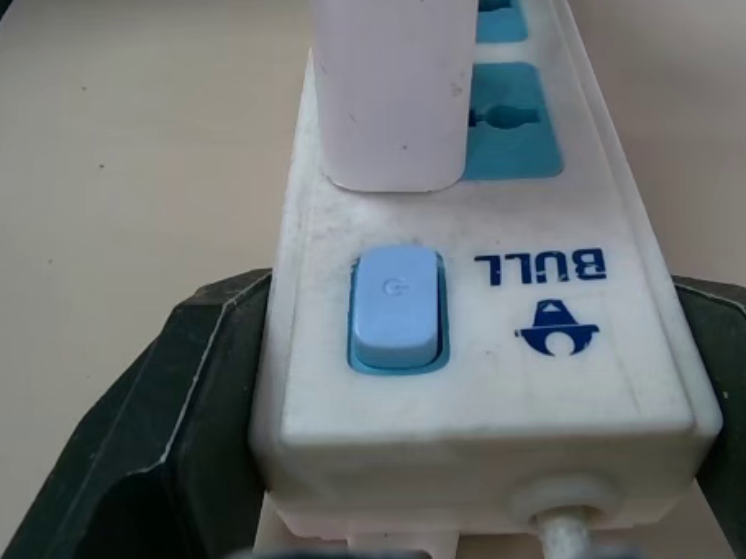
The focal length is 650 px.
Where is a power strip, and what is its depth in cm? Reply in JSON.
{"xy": [566, 395], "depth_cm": 7.5}
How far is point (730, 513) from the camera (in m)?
0.076
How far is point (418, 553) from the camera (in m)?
0.088
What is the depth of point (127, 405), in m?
0.063
